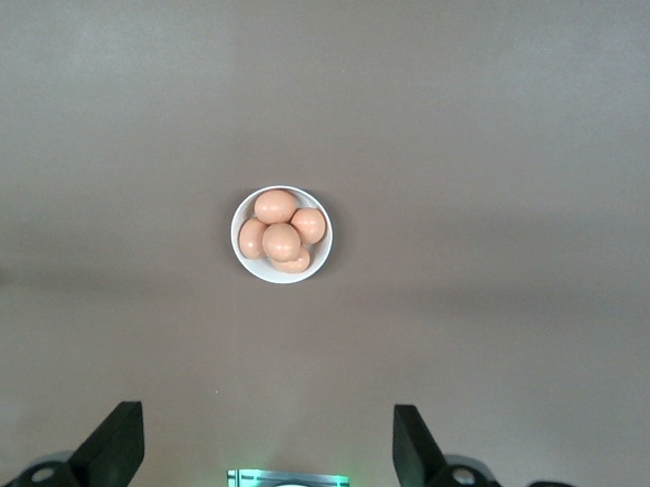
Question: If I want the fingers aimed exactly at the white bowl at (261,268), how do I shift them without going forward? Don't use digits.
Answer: Left three centimetres / up one centimetre.

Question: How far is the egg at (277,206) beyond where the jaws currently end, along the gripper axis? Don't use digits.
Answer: Thirty-three centimetres.

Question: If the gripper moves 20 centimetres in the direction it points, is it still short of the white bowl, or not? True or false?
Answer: True.

